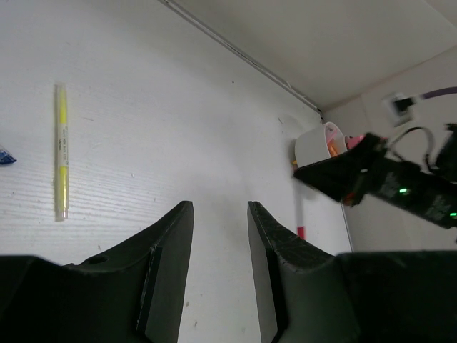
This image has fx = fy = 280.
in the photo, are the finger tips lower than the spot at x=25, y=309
no

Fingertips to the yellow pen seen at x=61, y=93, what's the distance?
26.5 cm

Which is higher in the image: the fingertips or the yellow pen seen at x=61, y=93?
the yellow pen seen at x=61, y=93

